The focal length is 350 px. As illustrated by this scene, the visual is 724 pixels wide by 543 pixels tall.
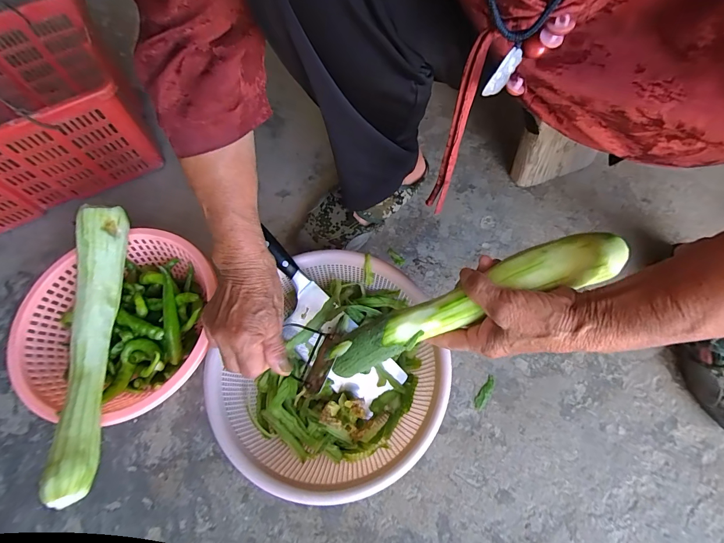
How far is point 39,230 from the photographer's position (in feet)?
1.963

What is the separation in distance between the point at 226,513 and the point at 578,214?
666mm

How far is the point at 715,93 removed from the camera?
16.6 centimetres

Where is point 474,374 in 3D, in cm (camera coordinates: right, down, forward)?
(15.3, 14.0, 47.4)

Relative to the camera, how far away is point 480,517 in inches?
16.16

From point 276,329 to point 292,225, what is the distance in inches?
10.65

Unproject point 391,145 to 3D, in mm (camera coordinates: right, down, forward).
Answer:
(34, -144, 397)

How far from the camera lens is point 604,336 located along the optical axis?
0.258 metres

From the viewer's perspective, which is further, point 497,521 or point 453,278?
point 453,278

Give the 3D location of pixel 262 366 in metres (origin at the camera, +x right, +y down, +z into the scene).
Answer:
(-0.099, 0.095, 0.346)

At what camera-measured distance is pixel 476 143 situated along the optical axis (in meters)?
0.638

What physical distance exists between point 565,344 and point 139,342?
0.466 m

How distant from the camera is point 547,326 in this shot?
0.272 m

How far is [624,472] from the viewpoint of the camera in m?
0.424

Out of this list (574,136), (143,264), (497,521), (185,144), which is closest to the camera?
(574,136)

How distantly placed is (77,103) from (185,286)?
0.276 m

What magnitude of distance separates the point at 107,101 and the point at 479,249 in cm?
57.4

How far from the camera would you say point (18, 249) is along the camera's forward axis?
589mm

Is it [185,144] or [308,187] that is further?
[308,187]

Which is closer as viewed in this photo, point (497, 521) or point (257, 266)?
point (257, 266)

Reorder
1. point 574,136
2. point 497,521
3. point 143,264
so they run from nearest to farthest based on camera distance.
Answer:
point 574,136 < point 497,521 < point 143,264

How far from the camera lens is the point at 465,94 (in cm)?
19.9

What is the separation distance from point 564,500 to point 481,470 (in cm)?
9.9
